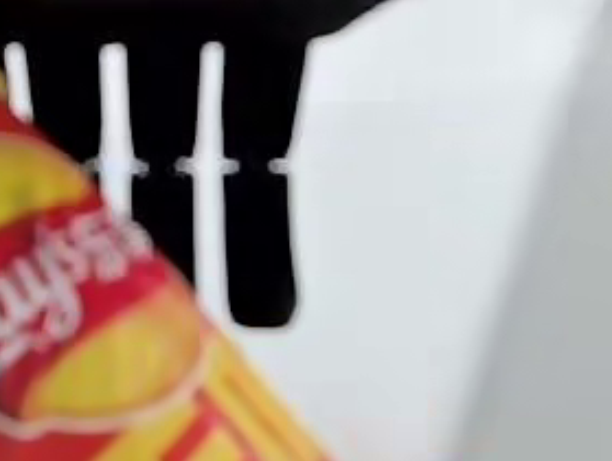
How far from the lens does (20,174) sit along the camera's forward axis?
83 millimetres

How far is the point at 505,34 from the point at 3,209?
693 mm

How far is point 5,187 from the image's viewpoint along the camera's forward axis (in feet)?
0.264

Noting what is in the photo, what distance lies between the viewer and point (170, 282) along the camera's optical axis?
0.090m

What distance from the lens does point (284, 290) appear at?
12.2 centimetres

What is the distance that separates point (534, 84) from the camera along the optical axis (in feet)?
2.275

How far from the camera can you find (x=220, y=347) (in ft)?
0.301

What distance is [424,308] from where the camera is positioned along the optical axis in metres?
0.635

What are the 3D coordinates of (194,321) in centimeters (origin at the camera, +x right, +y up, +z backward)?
(-1.5, -1.2, -9.0)

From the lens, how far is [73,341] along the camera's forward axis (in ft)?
0.260

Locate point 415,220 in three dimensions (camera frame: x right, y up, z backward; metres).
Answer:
(0.096, 0.010, -0.654)

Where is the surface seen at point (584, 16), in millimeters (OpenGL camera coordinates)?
(261, 209, -714)

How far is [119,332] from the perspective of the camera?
0.267 feet
